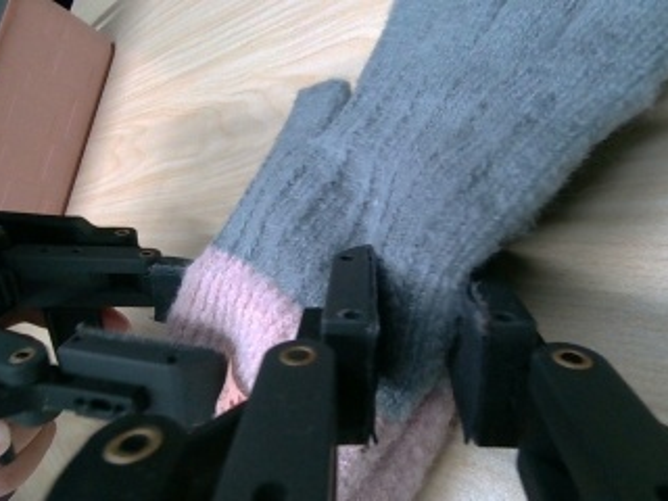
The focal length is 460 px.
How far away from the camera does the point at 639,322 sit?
0.085m

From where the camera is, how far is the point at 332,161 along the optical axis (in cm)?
11.8

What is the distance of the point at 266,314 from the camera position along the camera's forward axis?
107 mm

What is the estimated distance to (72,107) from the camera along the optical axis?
378 mm

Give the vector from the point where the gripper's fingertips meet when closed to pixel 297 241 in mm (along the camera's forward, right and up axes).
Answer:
(0, -25, 9)

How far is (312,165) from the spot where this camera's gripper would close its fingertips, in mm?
38

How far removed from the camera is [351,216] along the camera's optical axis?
0.348 ft

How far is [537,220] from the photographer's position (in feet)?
0.341

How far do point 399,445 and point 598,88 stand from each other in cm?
7.8

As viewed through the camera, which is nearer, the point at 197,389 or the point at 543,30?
the point at 543,30

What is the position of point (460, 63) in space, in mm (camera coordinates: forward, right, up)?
(96, 27, 40)

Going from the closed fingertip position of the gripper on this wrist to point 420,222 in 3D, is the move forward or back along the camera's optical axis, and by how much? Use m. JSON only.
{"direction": "back", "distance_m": 0.021}

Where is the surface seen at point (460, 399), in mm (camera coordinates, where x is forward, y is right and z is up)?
(81, 23, -27)

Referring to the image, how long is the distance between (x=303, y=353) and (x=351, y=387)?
0.034ft

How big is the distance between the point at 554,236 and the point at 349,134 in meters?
0.057

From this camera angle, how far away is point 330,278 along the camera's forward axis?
8.6cm

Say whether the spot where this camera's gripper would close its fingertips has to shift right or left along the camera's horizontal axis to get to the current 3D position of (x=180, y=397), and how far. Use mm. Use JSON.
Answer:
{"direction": "left", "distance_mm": 54}

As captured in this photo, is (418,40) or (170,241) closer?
(418,40)

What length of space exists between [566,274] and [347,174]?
5.6 cm

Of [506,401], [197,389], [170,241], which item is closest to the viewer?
[506,401]

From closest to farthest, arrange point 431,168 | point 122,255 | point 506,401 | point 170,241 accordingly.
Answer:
point 506,401 → point 431,168 → point 122,255 → point 170,241

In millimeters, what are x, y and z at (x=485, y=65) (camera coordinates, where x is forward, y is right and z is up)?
(92, 31, 38)

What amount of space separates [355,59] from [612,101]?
11.2cm

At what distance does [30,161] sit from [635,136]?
0.397 meters

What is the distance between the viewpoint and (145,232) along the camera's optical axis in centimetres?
26.4

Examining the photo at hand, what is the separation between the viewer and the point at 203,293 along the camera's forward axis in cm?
12.4

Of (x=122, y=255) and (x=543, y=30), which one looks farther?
(x=122, y=255)
